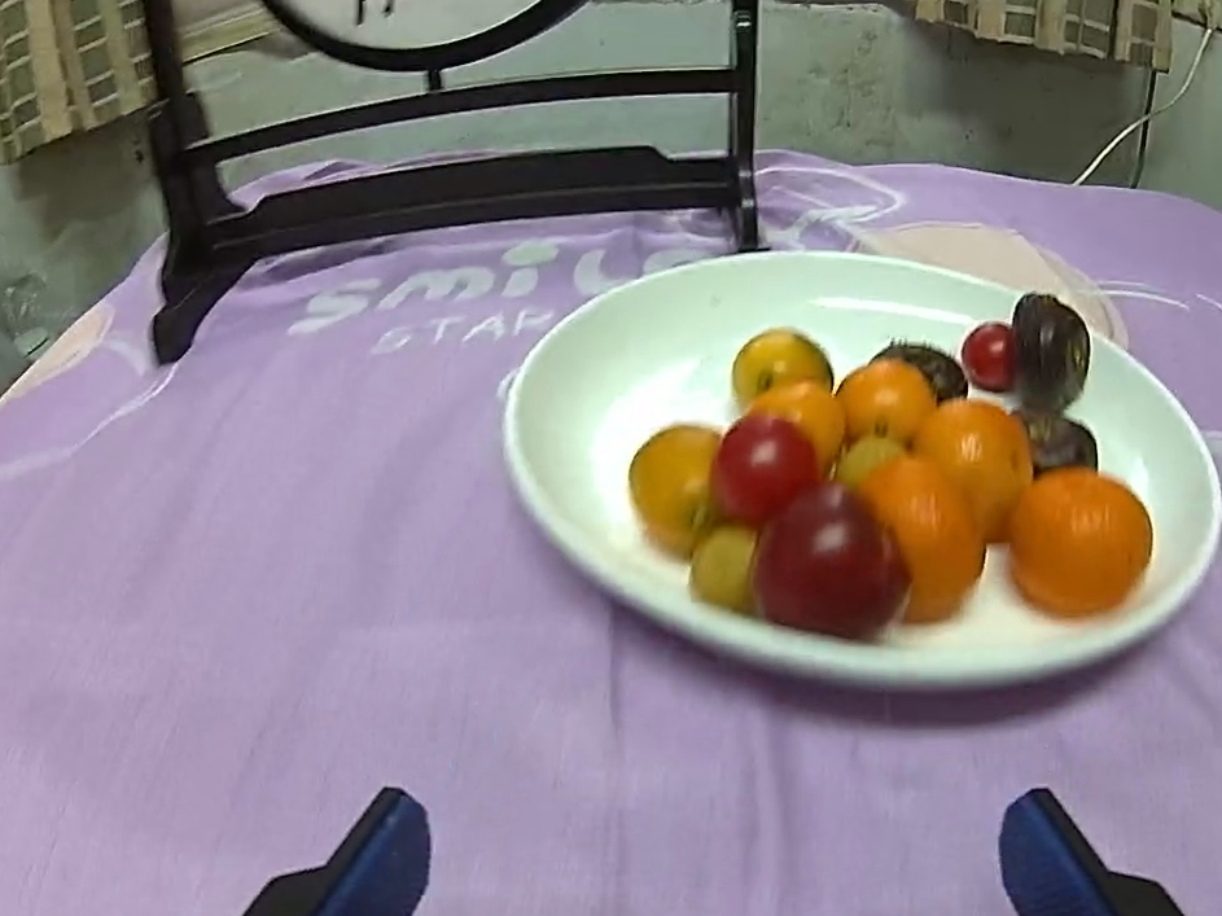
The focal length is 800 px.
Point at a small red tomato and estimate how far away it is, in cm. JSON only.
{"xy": [765, 459], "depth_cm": 20.1}
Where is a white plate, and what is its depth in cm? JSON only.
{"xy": [643, 360], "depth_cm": 31.9}
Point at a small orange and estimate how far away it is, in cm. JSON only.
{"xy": [1082, 530], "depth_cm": 20.7}
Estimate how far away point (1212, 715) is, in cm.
20.7
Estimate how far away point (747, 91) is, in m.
0.361
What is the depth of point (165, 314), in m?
0.367
